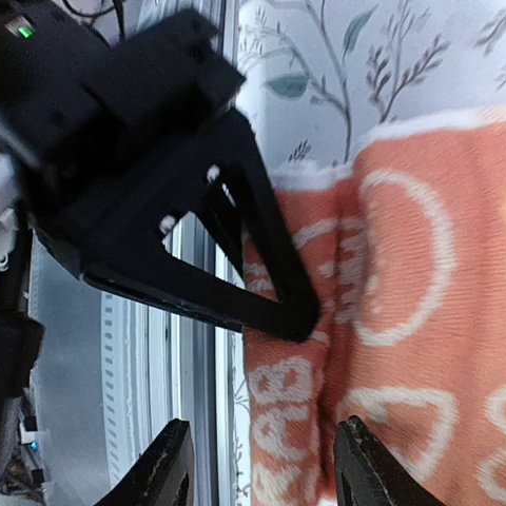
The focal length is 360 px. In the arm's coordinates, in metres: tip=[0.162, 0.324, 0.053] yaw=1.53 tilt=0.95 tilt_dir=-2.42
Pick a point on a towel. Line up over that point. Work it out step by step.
Towel: at (445, 245)
Going straight down, the gripper lands at: (307, 418)
Gap right in the image ≈ 0.045 m
Gap up in the image ≈ 0.052 m
Image right, in the arm's axes = (cos(yaw), sin(yaw)) = (cos(1.53), sin(1.53)) = (0.041, 0.999)
Image up, in the arm's axes = (-sin(yaw), cos(yaw)) = (-0.999, 0.041)
Move = gap right × image right + gap up × image up = 0.045 × (0.041, 0.999) + 0.052 × (-0.999, 0.041) = (-0.050, 0.047) m
New position = tip + move = (0.162, 0.324) + (-0.050, 0.047) = (0.112, 0.371) m
Length of the move = √((-0.050)² + 0.047²) = 0.069 m
Already lined up (within 0.02 m)? 0.069 ≥ 0.02, so no
